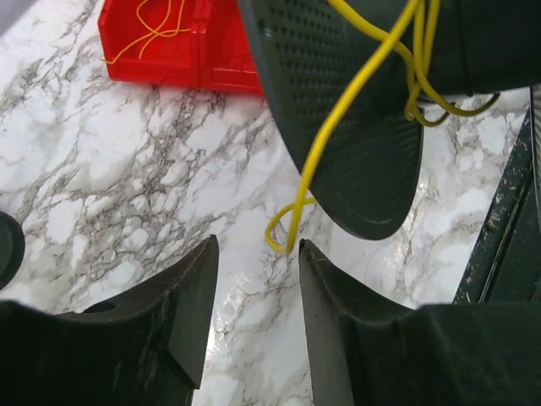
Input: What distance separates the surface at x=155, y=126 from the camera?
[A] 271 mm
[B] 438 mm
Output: [B] 438 mm
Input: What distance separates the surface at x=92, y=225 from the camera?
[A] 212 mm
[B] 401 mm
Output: [B] 401 mm
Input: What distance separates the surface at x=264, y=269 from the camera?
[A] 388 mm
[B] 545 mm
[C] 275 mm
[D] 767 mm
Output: [A] 388 mm
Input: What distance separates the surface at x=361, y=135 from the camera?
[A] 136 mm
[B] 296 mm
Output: [A] 136 mm
